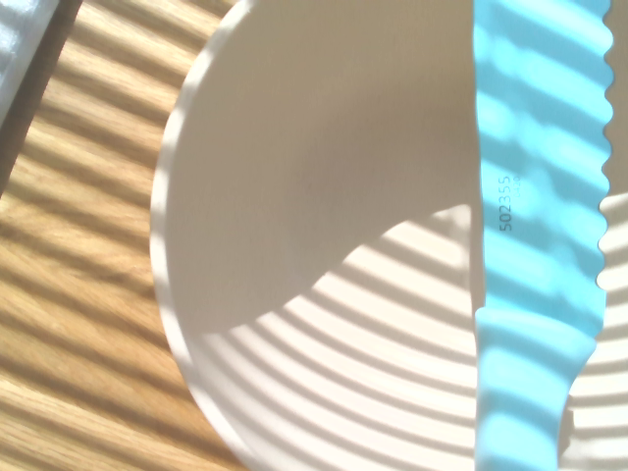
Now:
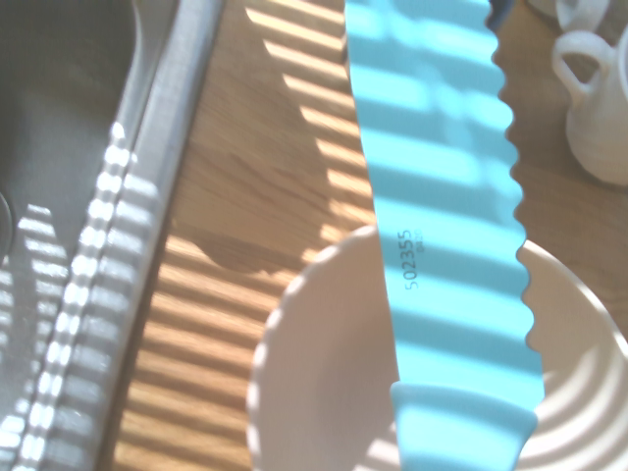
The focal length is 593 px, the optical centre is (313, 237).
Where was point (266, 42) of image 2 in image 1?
out of view
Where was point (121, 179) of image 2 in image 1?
out of view
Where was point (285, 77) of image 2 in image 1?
out of view
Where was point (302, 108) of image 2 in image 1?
out of view
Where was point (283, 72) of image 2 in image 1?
out of view
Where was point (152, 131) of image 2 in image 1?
out of view
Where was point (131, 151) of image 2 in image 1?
out of view
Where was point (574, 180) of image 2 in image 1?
out of view
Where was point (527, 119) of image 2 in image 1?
out of view
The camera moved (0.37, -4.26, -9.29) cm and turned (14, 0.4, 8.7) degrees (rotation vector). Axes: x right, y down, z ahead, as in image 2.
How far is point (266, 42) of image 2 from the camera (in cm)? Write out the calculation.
In image 1: out of view, so can't triangulate
Depth by eye: about 42.2 cm
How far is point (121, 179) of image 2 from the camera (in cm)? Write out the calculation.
In image 1: out of view, so can't triangulate
Depth by eye: about 39.3 cm
